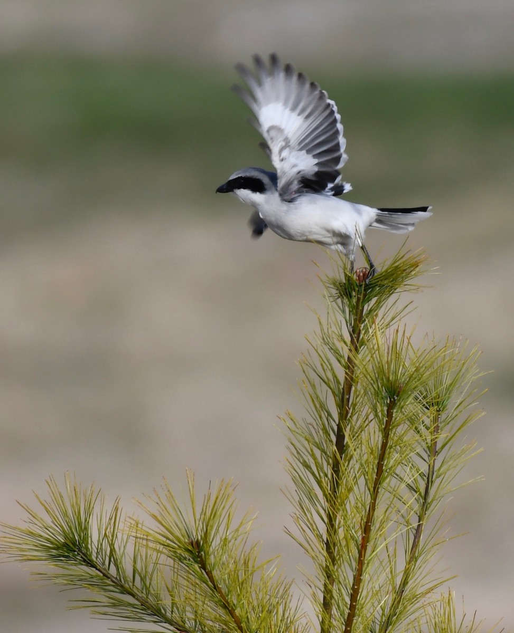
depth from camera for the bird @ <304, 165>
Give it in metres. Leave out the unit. 1.150
